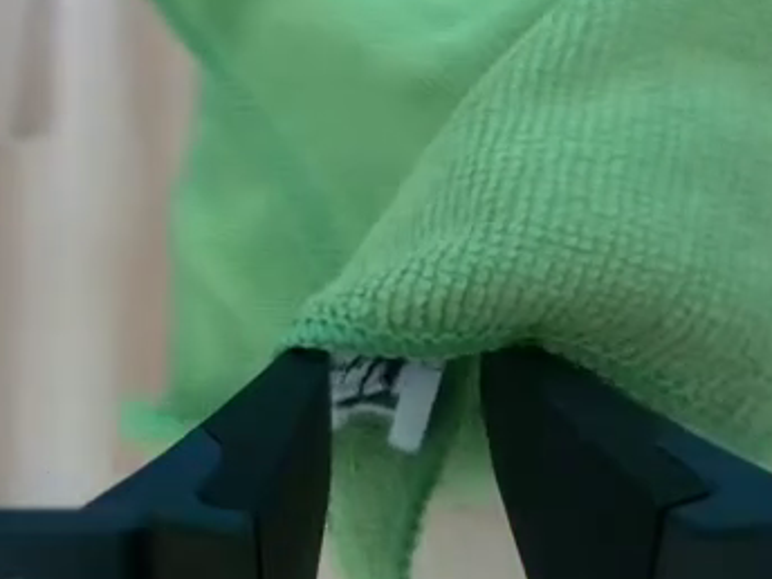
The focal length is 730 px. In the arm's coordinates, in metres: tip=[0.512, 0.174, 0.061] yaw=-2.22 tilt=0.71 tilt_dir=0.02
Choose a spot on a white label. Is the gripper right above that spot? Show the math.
White label: at (393, 396)
Going straight down, the gripper lands at: (401, 365)
Gap right in the image ≈ -0.004 m
Gap up in the image ≈ -0.004 m
Image right, in the arm's axes = (cos(yaw), sin(yaw)) = (cos(-2.22), sin(-2.22)) = (-0.605, -0.797)
Image up, in the arm's axes = (-sin(yaw), cos(yaw)) = (0.797, -0.605)
Move = gap right · image right + gap up · image up = -0.004 · (-0.605, -0.797) + (-0.004) · (0.797, -0.605) = (-0.001, 0.006) m
Target = tip + move = (0.512, 0.174) + (-0.001, 0.006) = (0.511, 0.180) m
Length of the move = √((-0.001)² + 0.006²) = 0.006 m
Lined up (within 0.02 m)? 0.006 < 0.02, so yes
